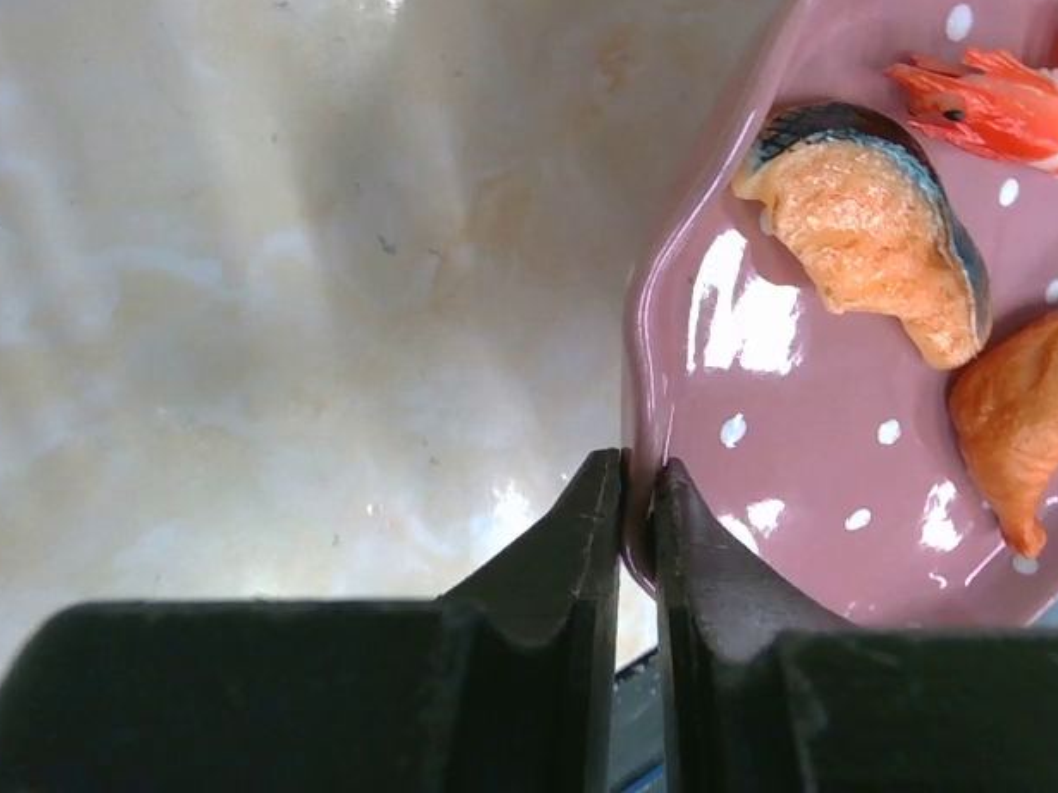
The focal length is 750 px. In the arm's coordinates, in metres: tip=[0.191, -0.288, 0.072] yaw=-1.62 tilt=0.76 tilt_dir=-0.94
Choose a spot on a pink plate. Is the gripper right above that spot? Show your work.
Pink plate: pixel (785, 393)
Spot straight below the gripper: (493, 376)
Gap right in the image ≈ 0.038 m
Gap up in the image ≈ 0.010 m (measured in the arm's xy plane; from this camera angle, the point appears below the landing spot)
Image right, in the arm's axes = (cos(yaw), sin(yaw)) = (cos(-1.62), sin(-1.62)) = (-0.049, -0.999)
Image up, in the arm's axes = (-sin(yaw), cos(yaw)) = (0.999, -0.049)
Move = gap right · image right + gap up · image up = 0.038 · (-0.049, -0.999) + 0.010 · (0.999, -0.049) = (0.008, -0.038) m
Target = tip + move = (0.191, -0.288) + (0.008, -0.038) = (0.199, -0.326) m
Length of the move = √(0.008² + (-0.038)²) = 0.039 m
Lined up (within 0.02 m)? 0.039 ≥ 0.02, so no
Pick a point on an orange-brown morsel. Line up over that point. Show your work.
Orange-brown morsel: pixel (1033, 393)
Spot straight below the gripper: (493, 376)
Gap right in the image ≈ 0.092 m
Gap up in the image ≈ 0.006 m (measured in the arm's xy plane; from this camera angle, the point appears below the landing spot)
Image right, in the arm's axes = (cos(yaw), sin(yaw)) = (cos(-1.62), sin(-1.62)) = (-0.049, -0.999)
Image up, in the arm's axes = (-sin(yaw), cos(yaw)) = (0.999, -0.049)
Move = gap right · image right + gap up · image up = 0.092 · (-0.049, -0.999) + 0.006 · (0.999, -0.049) = (0.001, -0.092) m
Target = tip + move = (0.191, -0.288) + (0.001, -0.092) = (0.192, -0.380) m
Length of the move = √(0.001² + (-0.092)²) = 0.092 m
Lined up to begin with (within 0.02 m)? 0.092 ≥ 0.02, so no
